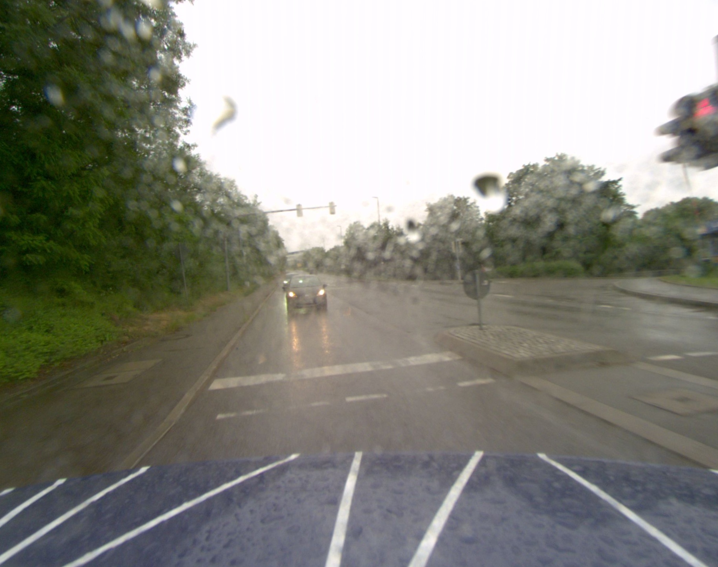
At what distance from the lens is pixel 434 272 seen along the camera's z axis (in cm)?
4398

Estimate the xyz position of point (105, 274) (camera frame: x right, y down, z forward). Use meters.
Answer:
(-8.27, -0.29, 11.68)

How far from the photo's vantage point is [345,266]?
7291 centimetres

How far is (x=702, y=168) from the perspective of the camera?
2.90 m

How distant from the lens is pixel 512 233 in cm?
3969

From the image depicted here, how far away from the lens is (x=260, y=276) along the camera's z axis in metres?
52.7

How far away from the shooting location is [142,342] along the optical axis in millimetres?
9630

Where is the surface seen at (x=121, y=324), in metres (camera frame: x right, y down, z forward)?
(-6.56, 1.13, 9.91)

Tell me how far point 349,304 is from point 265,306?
15.2 ft

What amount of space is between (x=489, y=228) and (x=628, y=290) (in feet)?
108

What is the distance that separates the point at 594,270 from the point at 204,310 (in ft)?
135

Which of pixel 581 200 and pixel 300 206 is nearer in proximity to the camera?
pixel 300 206

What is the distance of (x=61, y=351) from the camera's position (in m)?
6.69

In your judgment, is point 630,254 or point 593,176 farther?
point 630,254

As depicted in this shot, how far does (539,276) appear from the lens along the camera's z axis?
34.3 meters

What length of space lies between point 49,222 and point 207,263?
1218 cm

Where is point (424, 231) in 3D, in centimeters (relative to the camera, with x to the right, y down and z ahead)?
(806, -635, 4344)

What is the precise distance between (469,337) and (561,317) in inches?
183

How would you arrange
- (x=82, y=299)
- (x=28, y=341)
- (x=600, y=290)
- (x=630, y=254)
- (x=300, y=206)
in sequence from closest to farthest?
(x=28, y=341)
(x=82, y=299)
(x=600, y=290)
(x=300, y=206)
(x=630, y=254)

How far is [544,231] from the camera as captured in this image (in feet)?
122

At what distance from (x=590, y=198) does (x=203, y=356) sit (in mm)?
43662

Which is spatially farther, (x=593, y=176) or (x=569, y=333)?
(x=593, y=176)

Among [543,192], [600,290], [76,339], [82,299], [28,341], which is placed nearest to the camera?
[28,341]
